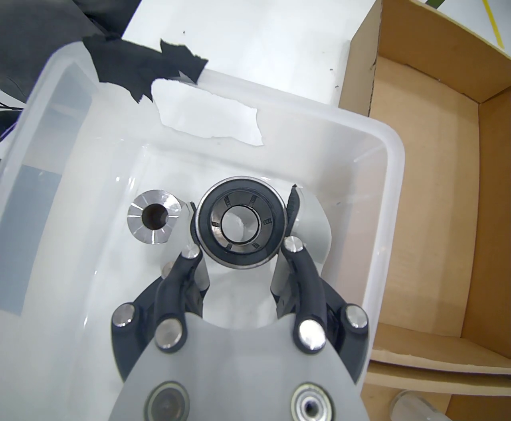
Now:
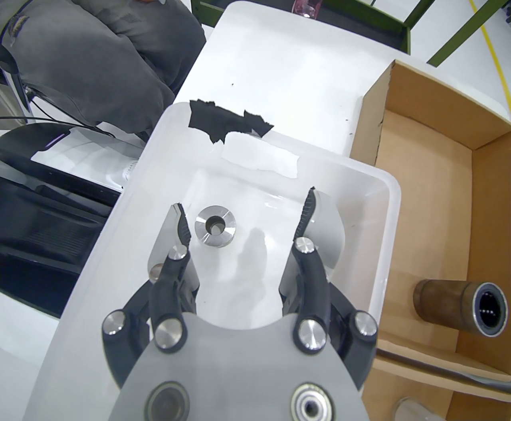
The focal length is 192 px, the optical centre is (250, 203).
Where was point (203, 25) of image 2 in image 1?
out of view
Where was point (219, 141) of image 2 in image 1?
[144, 98]
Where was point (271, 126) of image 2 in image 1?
[204, 61]
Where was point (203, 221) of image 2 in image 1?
[139, 210]
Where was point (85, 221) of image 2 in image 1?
hidden
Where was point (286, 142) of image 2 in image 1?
[233, 88]
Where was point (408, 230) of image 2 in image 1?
[408, 201]
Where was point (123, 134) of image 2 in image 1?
hidden
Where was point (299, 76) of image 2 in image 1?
[269, 18]
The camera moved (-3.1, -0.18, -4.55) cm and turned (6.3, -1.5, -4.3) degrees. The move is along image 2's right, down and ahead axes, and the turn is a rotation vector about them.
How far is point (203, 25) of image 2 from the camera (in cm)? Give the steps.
Match in image 1: out of view, so can't triangulate
Depth by eye ≈ 54.2 cm
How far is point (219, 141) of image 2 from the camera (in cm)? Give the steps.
Match in image 1: (144, 98)
Lens distortion: small
Corrected for the turn = (144, 98) rotated by (-6.3, 1.5, 4.3) degrees = (163, 118)
Shift in x = 163 − 219 = -56 px
Pixels from centre = 163 − 250 = -87 px
Depth = (focal length × move right − pixels from centre × move ahead) ÷ shift = (192 × (-3.1) − (-87) × (-4.55)) ÷ (-56) = (-595.2 − 395.85) ÷ (-56) = -991.05 ÷ (-56) = 17.7 cm
